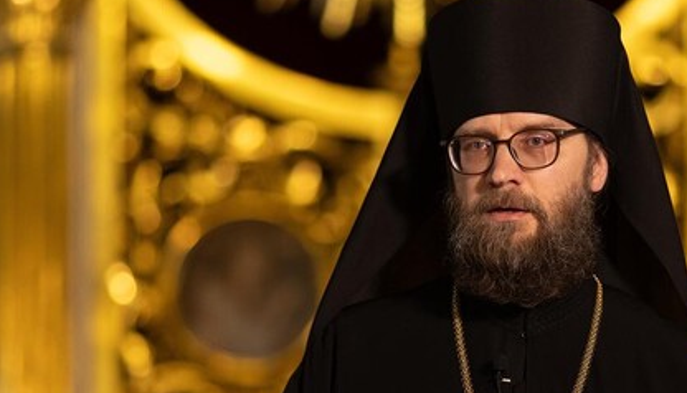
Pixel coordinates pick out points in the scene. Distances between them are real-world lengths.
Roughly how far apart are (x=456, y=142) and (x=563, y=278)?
341mm

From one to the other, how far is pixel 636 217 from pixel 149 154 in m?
6.32

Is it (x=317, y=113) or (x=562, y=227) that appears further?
(x=317, y=113)

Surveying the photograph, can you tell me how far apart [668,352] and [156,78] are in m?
6.42

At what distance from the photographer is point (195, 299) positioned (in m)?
14.2

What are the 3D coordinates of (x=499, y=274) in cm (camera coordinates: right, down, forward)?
(25, 12, 780)

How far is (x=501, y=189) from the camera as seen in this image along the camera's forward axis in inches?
302

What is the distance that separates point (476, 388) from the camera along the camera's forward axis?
26.3 ft

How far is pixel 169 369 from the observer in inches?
558

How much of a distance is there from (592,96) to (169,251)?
6379 millimetres

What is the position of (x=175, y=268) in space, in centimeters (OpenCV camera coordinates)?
(-48, 21, 1418)

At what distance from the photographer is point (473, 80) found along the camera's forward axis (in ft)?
25.7

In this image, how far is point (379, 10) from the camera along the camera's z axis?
46.8ft

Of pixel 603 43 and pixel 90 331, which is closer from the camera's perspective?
pixel 603 43

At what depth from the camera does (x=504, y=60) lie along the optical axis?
25.8ft

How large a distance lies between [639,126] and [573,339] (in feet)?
1.21

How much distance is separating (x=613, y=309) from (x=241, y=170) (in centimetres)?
620

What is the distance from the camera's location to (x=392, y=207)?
8154 millimetres

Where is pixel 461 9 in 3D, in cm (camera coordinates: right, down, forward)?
(20, -31, 818)

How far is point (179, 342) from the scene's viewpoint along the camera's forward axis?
14.2 m
